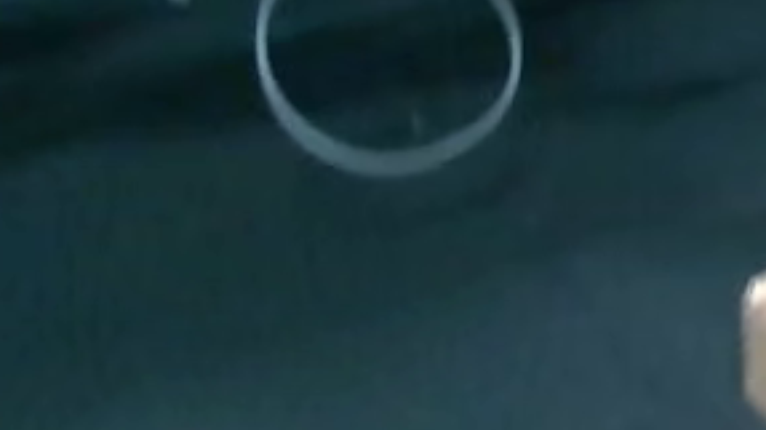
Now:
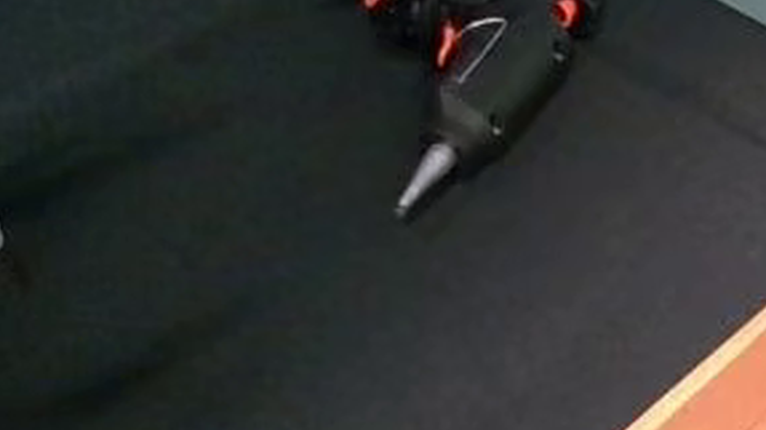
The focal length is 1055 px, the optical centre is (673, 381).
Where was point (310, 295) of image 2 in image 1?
out of view
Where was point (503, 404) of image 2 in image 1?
out of view
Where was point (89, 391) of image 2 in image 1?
[691, 90]
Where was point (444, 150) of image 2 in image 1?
out of view
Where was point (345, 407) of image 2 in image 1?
out of view
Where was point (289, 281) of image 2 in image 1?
out of view
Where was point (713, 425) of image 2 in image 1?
out of view
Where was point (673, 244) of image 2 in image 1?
out of view
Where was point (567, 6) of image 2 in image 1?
out of view
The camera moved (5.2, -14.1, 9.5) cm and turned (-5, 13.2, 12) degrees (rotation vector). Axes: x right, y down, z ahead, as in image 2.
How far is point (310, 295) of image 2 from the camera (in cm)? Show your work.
Match in image 1: out of view, so can't triangulate
Estimated depth: about 31.7 cm
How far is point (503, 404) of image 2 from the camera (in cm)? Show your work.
Match in image 1: out of view, so can't triangulate
Estimated depth: about 29.5 cm
